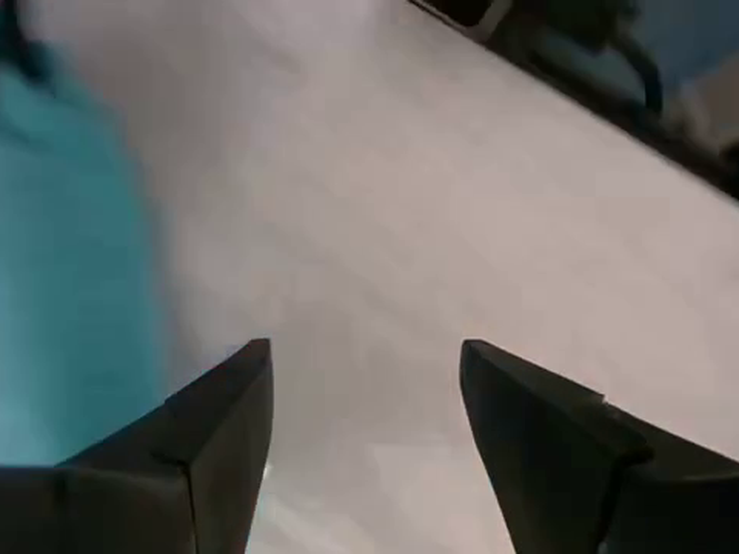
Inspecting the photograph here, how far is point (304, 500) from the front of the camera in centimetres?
18.3

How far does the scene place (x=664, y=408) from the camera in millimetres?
198

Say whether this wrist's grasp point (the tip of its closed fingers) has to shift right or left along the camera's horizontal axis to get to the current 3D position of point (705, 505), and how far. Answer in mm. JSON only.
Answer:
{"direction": "right", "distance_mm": 31}

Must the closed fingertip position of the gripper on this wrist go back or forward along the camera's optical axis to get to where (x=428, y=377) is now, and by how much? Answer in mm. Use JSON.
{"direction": "forward", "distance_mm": 87}

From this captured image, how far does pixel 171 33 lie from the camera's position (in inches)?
7.85

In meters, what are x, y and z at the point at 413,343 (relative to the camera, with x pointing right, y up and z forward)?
(0.017, -0.026, 0.198)

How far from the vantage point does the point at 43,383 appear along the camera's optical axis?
0.551 ft

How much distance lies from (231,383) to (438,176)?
14.6 centimetres

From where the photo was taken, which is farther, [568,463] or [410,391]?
[410,391]

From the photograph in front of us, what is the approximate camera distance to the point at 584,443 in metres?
0.069

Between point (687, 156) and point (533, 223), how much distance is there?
0.064 meters

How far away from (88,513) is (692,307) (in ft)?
0.731

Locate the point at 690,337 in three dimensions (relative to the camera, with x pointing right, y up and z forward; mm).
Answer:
(124, -24, 202)

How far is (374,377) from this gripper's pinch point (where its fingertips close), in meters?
0.087

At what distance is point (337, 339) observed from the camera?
194mm

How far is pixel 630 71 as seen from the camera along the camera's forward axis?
0.203m

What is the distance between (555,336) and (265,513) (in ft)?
0.426

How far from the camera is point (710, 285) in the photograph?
0.673 feet

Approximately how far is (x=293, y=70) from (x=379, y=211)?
6.8 centimetres

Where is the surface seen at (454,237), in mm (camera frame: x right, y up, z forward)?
(34, 16, 203)

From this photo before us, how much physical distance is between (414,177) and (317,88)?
54mm

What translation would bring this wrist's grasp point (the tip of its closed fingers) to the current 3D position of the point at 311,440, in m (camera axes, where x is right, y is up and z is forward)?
(-0.023, -0.042, 0.077)

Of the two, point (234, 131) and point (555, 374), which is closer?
point (555, 374)

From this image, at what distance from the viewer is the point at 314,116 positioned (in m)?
0.201

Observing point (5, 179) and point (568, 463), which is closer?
point (568, 463)
